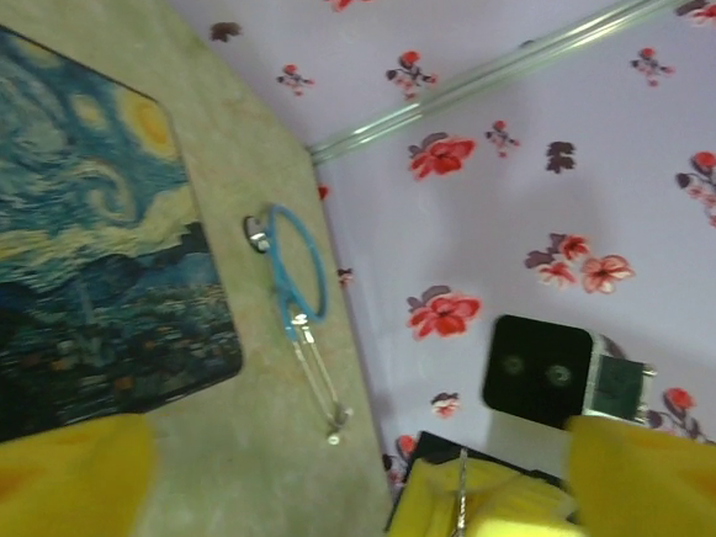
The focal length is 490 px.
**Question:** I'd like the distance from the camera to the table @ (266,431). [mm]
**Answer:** 438 mm

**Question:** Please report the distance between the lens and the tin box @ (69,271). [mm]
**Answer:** 193 mm

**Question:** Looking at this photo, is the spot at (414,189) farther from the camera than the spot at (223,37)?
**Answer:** Yep

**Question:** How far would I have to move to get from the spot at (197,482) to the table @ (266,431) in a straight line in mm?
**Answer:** 105 mm

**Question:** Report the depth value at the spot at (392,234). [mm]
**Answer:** 835 mm

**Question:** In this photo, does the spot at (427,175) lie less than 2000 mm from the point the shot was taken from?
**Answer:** Yep

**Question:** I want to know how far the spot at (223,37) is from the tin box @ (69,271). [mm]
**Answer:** 547 mm

